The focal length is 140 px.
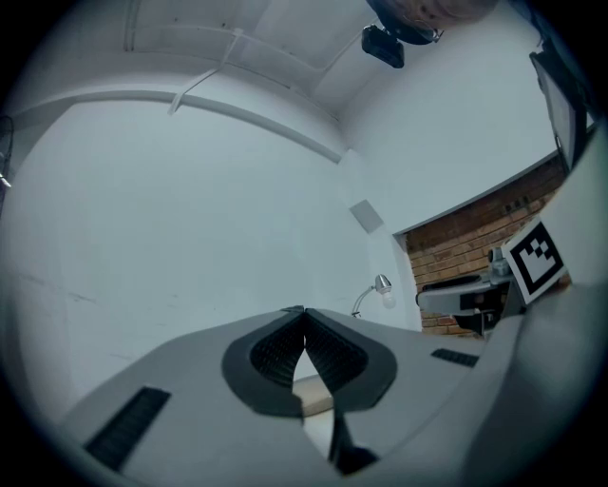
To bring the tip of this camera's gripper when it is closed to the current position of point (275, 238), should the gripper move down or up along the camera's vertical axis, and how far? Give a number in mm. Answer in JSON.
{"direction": "up", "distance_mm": 64}

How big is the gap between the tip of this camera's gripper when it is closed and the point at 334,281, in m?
0.57

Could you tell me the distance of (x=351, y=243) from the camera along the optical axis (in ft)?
2.68

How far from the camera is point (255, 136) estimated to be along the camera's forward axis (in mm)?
689

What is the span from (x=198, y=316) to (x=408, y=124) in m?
1.57

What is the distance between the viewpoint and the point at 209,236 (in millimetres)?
423

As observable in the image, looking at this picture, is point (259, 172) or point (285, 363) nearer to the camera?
point (285, 363)

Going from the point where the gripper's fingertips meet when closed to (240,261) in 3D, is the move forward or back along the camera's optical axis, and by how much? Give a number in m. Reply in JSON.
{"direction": "forward", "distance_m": 0.346}

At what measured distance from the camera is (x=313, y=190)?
790 mm

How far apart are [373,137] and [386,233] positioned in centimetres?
85.6

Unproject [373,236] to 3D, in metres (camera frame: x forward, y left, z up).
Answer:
(0.913, -0.466, 0.031)

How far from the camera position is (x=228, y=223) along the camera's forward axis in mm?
473

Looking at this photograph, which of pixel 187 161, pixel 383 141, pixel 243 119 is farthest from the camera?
pixel 383 141

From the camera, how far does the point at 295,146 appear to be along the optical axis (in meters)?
0.86

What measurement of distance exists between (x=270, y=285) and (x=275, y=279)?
3.0cm

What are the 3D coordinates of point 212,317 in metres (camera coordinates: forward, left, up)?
(0.350, 0.273, -0.225)

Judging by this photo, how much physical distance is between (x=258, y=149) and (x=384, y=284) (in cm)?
85.2

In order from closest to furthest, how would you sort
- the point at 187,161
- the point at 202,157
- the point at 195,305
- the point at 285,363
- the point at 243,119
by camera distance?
1. the point at 285,363
2. the point at 195,305
3. the point at 187,161
4. the point at 202,157
5. the point at 243,119

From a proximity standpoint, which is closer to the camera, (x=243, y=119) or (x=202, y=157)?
(x=202, y=157)

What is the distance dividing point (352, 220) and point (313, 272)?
0.50m

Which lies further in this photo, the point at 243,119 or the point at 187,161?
the point at 243,119

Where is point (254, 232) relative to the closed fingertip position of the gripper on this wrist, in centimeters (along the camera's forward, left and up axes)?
(40.7, 19.8, 8.5)

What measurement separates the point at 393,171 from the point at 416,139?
288 millimetres

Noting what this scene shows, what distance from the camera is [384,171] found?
3.012ft

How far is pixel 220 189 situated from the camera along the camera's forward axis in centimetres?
49.3

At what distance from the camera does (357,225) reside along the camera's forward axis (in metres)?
0.92

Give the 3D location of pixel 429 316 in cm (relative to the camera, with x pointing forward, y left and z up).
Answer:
(66.2, -77.9, -47.1)
